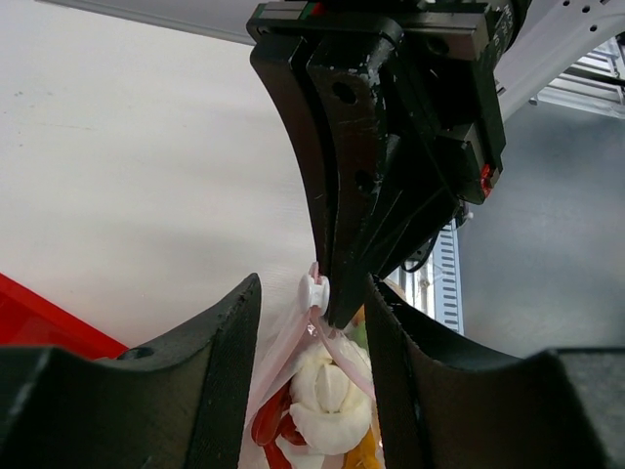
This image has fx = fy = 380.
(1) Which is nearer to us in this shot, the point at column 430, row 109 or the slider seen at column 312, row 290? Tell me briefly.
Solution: The point at column 430, row 109, it seems.
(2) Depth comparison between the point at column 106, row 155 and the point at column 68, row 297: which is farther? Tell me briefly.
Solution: The point at column 106, row 155, I'd say.
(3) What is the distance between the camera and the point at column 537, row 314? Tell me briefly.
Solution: Around 529 mm.
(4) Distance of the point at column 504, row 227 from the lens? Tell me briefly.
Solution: Roughly 576 mm from the viewpoint.
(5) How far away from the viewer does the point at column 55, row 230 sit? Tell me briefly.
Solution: Estimated at 451 mm.
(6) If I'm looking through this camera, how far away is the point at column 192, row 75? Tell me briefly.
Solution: Roughly 578 mm.
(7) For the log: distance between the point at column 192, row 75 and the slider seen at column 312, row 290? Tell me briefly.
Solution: Close to 535 mm.
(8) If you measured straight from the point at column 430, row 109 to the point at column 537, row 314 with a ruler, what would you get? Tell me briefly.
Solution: Somewhere around 509 mm.
